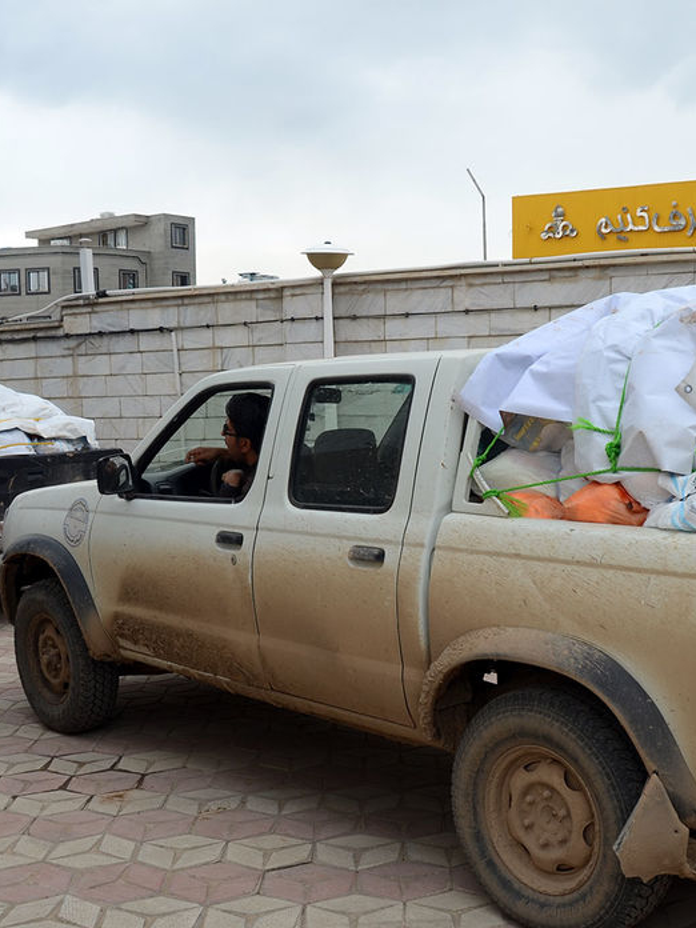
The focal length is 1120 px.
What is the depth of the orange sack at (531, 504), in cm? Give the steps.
Endpoints: (500, 502), (563, 505)
Physical size: about 20.2 cm
Apparent size = sqrt((563 - 500)^2 + (505 - 502)^2) = 63 px
Depth = focal length * physical size / apparent size = 1120 * 20.2 / 63 = 359.1 cm
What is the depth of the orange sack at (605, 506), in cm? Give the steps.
Endpoints: (563, 503), (648, 510)
Physical size: about 26.2 cm
Apparent size = sqrt((648 - 563)^2 + (510 - 503)^2) = 85 px
Depth = focal length * physical size / apparent size = 1120 * 26.2 / 85 = 345.2 cm
